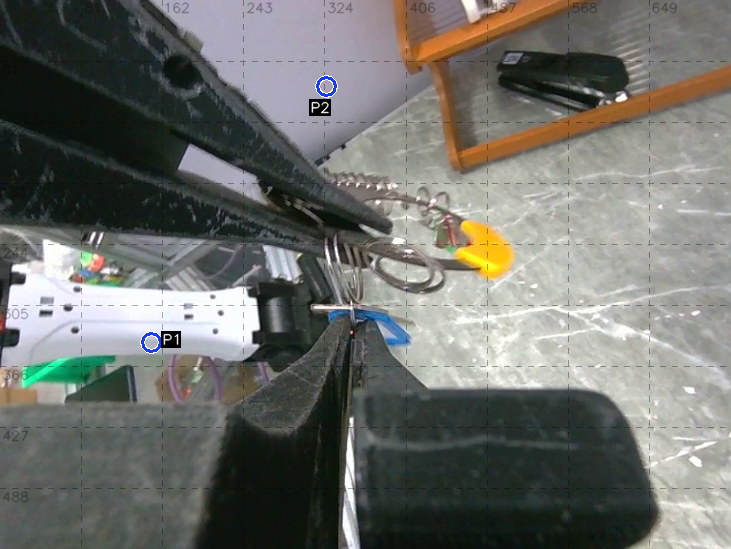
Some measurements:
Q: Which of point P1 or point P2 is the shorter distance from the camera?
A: point P1
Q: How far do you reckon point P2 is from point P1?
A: 0.406 metres
